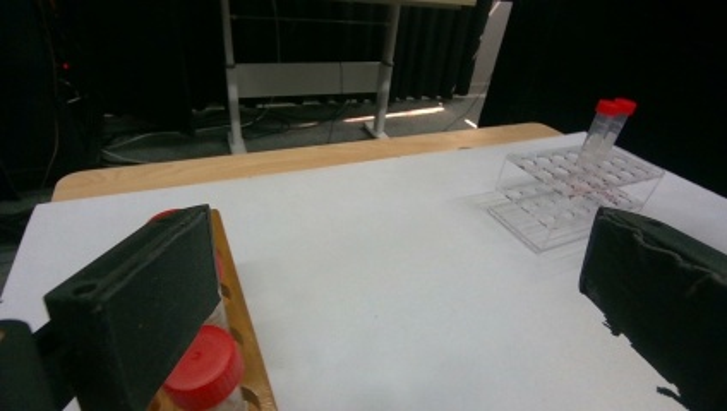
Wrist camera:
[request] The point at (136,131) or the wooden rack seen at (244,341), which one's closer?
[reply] the wooden rack seen at (244,341)
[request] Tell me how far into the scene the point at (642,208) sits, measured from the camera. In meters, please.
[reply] 0.468 m
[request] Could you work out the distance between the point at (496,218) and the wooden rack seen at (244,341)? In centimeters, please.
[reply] 32.6 cm
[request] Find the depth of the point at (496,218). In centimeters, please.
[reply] 41.5 cm
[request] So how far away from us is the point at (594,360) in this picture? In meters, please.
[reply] 0.274 m
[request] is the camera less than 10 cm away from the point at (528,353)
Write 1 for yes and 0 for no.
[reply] 0
